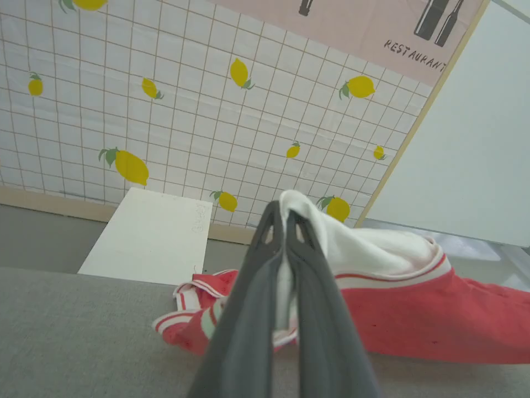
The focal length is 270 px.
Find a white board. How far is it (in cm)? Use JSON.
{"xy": [153, 237], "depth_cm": 60.7}
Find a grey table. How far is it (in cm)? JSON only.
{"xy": [31, 331], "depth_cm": 20.7}
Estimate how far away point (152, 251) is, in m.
0.578
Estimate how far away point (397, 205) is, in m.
1.109
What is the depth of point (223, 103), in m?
0.628
